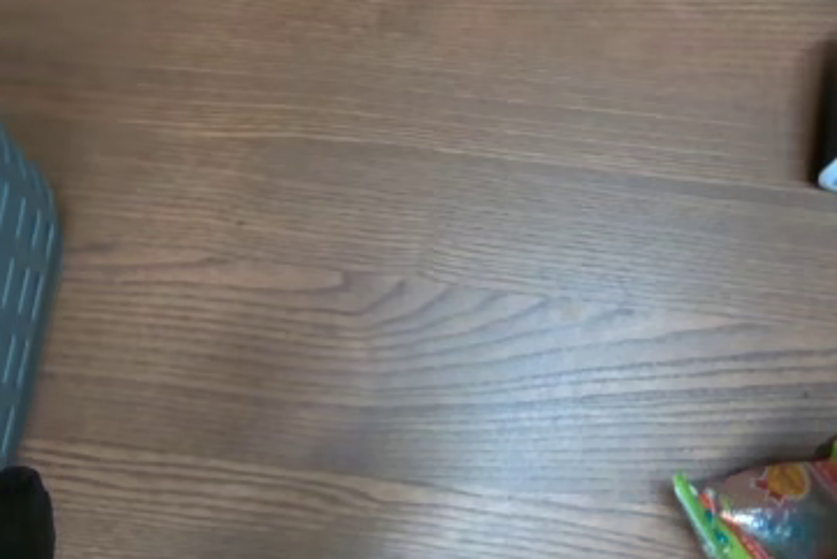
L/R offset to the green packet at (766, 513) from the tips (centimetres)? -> right 18.7
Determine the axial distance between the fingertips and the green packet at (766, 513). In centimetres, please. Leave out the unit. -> 24.6
